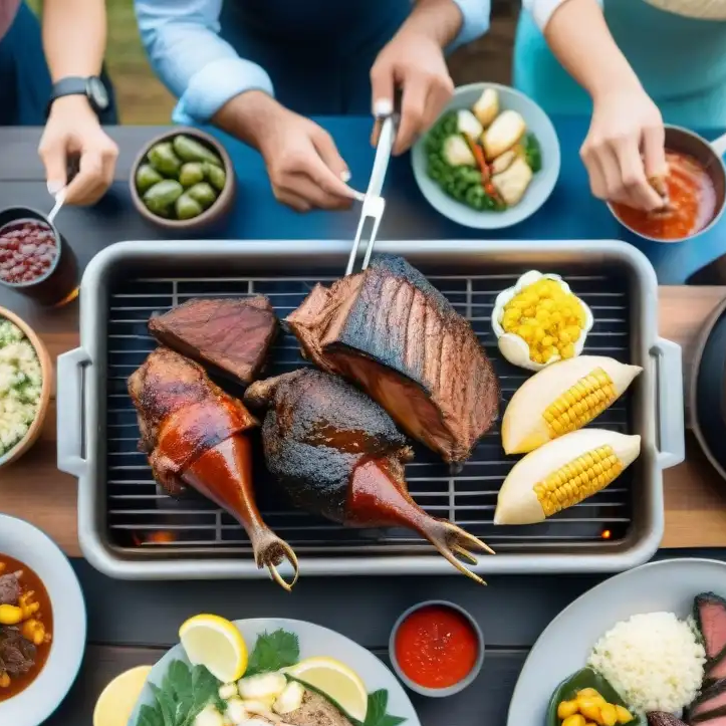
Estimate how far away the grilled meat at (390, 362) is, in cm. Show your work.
Edge pixels: (318, 284), (495, 420)
Physical size ≈ 18.2 cm
Apparent size = sqrt((495 - 318)^2 + (420 - 284)^2) = 223 px
Focal length ≈ 920 px
Distance = focal length * physical size / apparent size = 920 * 18.2 / 223 = 75.1 cm
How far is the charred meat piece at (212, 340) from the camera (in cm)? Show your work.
Edge pixels: (148, 326), (277, 326)
Physical size ≈ 10.8 cm
Apparent size = 277 - 148 = 129 px
Distance = focal length * physical size / apparent size = 920 * 10.8 / 129 = 77.0 cm
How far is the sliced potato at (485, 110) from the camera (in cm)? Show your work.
Edge pixels: (497, 92), (478, 120)
Physical size ≈ 3.2 cm
Apparent size = sqrt((497 - 478)^2 + (120 - 92)^2) = 34 px
Distance = focal length * physical size / apparent size = 920 * 3.2 / 34 = 86.6 cm
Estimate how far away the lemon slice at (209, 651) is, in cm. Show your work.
Edge pixels: (181, 644), (246, 644)
Physical size ≈ 5.4 cm
Apparent size = 246 - 181 = 65 px
Distance = focal length * physical size / apparent size = 920 * 5.4 / 65 = 76.4 cm
